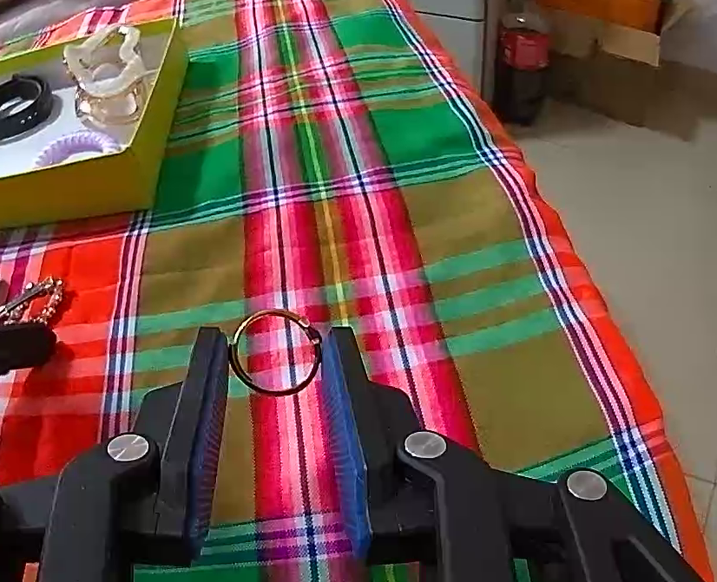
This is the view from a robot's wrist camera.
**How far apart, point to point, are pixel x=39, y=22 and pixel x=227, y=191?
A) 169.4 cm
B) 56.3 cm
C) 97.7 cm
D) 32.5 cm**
B

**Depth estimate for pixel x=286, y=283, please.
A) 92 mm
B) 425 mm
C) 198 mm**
C

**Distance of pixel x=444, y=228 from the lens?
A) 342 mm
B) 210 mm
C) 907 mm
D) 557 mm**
B

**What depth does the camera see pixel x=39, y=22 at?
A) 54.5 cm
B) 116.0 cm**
A

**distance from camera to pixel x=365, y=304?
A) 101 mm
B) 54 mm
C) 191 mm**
C

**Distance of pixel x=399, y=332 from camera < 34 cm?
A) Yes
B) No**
A

